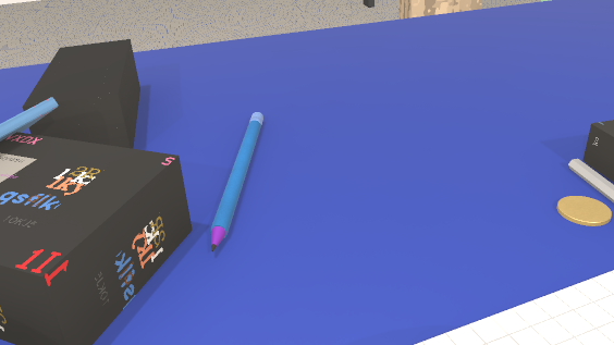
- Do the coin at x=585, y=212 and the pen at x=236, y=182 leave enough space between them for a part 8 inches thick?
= no
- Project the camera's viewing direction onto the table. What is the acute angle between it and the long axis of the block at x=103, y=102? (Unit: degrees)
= 12
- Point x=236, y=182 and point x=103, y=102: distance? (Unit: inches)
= 3
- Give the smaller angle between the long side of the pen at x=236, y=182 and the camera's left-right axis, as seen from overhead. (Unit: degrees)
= 87
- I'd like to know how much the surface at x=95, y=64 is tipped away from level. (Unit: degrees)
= 0
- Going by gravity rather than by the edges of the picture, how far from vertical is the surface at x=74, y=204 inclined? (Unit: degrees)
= 90
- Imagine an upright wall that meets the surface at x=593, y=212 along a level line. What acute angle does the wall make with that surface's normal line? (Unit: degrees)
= 0
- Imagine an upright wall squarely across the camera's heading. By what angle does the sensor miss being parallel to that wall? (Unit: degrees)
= 31
